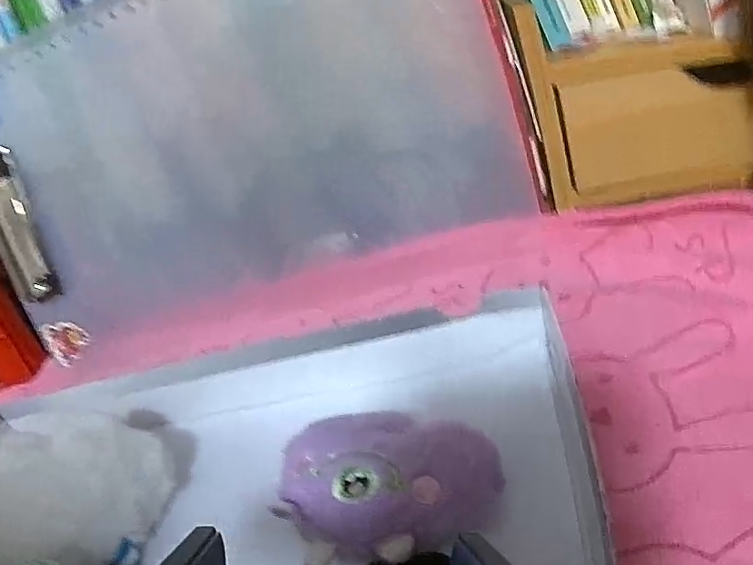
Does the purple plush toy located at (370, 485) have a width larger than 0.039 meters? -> Yep
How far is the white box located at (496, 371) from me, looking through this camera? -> 28.4 centimeters
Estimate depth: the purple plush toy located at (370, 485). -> 21.6 centimeters
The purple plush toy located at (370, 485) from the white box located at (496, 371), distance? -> 9.7 centimeters
